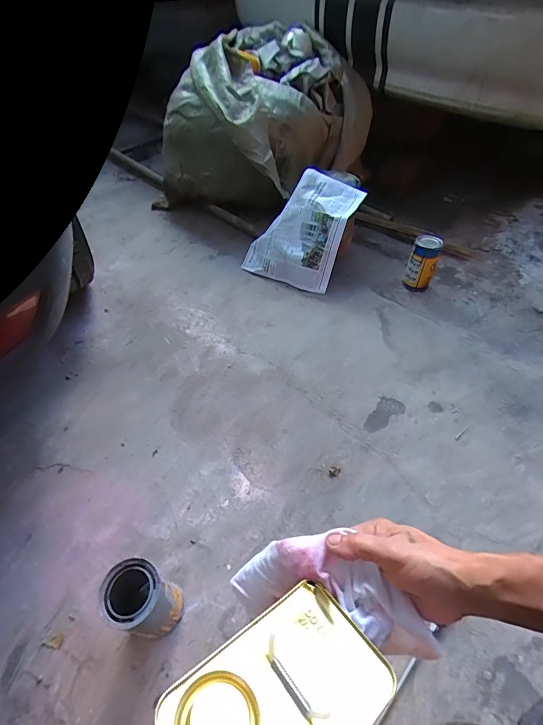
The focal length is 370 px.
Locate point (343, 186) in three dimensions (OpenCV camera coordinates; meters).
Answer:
(0.183, -0.444, 0.936)

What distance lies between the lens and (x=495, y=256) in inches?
44.11

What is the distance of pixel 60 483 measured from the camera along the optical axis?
66.4 cm

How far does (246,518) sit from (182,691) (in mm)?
352

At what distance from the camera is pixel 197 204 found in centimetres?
126.4

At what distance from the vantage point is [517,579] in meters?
0.310

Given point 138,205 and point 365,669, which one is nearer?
point 365,669

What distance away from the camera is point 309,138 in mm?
1037

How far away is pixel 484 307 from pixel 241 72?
2.940ft

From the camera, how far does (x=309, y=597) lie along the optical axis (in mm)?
341

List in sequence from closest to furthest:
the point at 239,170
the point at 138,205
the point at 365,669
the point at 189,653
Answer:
the point at 365,669 < the point at 189,653 < the point at 239,170 < the point at 138,205

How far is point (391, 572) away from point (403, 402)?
1.600 feet

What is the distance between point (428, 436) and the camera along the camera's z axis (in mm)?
716

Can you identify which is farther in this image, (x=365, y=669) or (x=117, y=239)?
(x=117, y=239)

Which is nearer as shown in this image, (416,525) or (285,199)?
(416,525)

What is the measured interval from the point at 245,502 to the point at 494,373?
59.7 cm

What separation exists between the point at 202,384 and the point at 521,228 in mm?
1191

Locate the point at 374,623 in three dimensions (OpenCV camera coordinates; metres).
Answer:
(0.091, 0.229, 0.325)

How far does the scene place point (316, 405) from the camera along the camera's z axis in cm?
76.4

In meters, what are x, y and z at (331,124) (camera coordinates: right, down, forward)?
(0.165, -0.661, 1.027)

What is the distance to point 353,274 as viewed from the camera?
1.034 meters

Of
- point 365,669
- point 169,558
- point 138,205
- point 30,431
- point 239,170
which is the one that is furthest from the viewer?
point 138,205

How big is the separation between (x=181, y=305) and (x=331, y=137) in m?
0.650
